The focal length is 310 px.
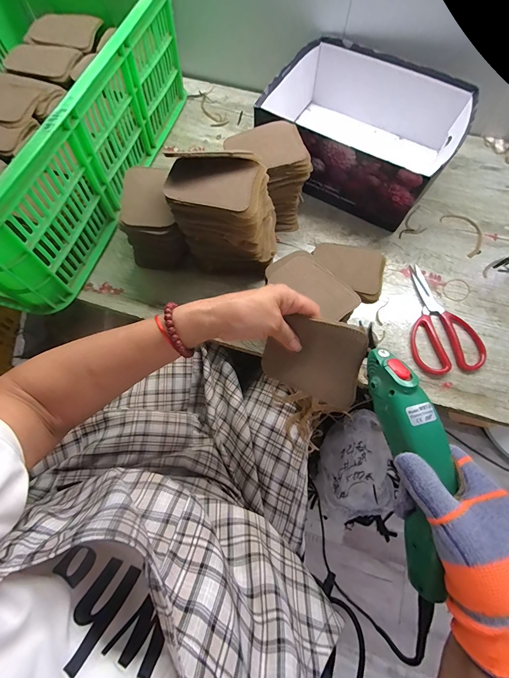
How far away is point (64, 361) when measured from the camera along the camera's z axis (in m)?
0.284

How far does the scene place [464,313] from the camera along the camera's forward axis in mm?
505

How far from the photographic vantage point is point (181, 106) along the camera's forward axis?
0.686m

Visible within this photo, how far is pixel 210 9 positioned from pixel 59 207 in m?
0.654

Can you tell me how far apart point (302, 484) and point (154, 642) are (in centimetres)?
30.0

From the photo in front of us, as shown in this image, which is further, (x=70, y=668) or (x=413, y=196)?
(x=413, y=196)

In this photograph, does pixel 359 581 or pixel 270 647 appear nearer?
pixel 270 647

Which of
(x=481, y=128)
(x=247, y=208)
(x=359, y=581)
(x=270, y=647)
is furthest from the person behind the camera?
(x=359, y=581)

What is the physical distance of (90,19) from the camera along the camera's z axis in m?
0.594

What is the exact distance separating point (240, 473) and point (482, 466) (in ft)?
2.952

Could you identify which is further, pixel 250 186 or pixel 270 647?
pixel 250 186

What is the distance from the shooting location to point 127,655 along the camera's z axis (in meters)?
0.165

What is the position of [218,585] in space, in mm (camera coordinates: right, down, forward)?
(-24, 164, 204)

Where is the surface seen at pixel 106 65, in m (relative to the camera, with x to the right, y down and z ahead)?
(-0.205, -0.380, 0.428)

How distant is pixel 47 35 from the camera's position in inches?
23.93

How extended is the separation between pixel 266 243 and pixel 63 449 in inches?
15.99

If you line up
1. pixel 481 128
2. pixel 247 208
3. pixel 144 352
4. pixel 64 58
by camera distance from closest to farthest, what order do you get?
pixel 144 352, pixel 247 208, pixel 64 58, pixel 481 128

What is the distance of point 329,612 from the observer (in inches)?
10.23

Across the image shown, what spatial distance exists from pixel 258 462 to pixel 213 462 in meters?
0.063

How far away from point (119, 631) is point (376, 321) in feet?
1.520

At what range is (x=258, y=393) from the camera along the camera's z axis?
478mm

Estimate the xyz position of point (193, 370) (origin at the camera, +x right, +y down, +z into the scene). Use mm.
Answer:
(-97, 50, 489)

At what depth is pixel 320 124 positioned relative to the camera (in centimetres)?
68.2
